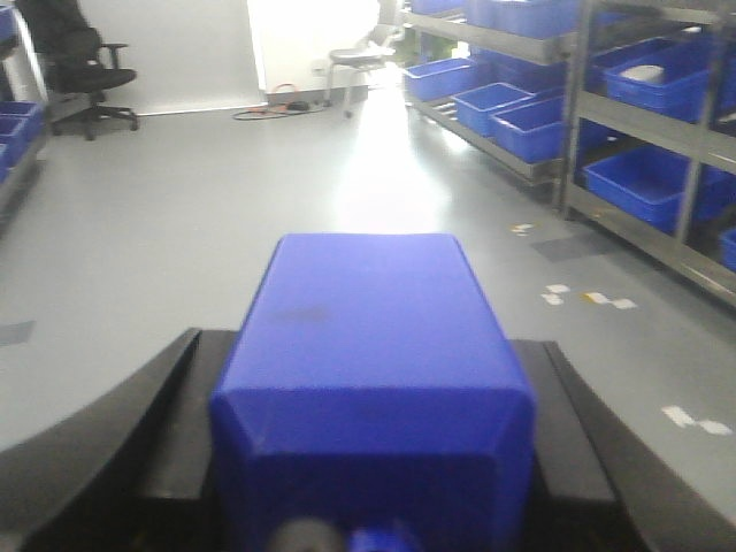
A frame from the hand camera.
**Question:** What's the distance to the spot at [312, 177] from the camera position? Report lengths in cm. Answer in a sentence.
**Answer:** The spot at [312, 177] lies at roughly 311.6 centimeters from the camera.

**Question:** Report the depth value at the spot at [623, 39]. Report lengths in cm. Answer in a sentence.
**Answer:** The distance from the camera to the spot at [623, 39] is 234.8 centimeters.

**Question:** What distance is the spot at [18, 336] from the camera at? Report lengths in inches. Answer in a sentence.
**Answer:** The spot at [18, 336] appears at a camera distance of 75.0 inches.

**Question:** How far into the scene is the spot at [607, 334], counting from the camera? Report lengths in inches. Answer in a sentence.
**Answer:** The camera is separated from the spot at [607, 334] by 69.5 inches.

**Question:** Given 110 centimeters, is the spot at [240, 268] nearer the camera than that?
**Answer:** no

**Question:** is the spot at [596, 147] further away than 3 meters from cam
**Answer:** no

